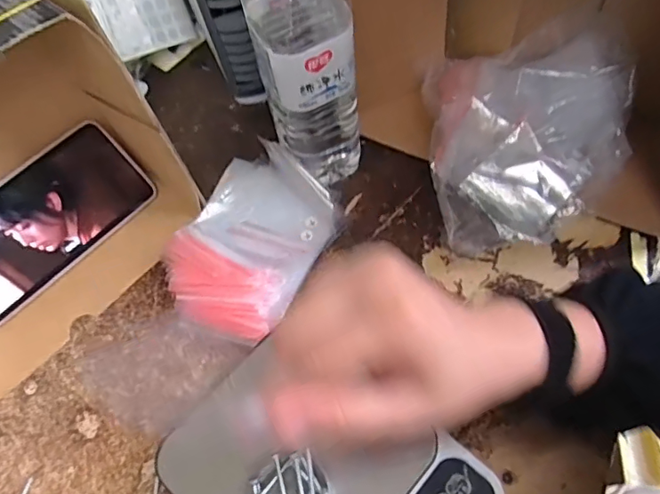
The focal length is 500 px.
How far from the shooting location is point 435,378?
197mm

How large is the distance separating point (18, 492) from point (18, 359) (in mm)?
100

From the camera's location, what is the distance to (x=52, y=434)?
372 mm

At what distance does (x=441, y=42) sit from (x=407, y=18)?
43mm

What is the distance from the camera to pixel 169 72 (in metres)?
0.537

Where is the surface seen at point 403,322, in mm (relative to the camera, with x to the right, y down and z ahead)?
(28, 29, 187)

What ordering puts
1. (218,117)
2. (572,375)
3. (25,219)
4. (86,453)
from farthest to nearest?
1. (218,117)
2. (25,219)
3. (86,453)
4. (572,375)

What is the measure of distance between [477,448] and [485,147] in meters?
0.230

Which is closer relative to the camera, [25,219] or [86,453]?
[86,453]

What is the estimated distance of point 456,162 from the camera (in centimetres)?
40.0

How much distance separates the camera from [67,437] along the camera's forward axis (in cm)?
36.9

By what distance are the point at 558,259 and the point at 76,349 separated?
38.6 centimetres

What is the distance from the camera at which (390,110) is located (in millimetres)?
459

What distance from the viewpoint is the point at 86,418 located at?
0.374 m

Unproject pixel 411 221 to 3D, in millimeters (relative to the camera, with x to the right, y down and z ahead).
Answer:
(70, -21, 426)

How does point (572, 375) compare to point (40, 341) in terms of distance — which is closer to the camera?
point (572, 375)

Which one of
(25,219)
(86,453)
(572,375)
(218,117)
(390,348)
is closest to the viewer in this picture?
(390,348)

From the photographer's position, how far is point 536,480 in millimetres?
321

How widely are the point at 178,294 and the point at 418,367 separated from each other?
0.246 meters

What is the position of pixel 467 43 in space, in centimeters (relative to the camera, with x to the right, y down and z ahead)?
(13.2, -19.3, 48.0)

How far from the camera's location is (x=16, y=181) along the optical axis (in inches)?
15.70

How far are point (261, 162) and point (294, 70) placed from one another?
13.2 centimetres

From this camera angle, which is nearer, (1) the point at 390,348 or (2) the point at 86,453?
(1) the point at 390,348
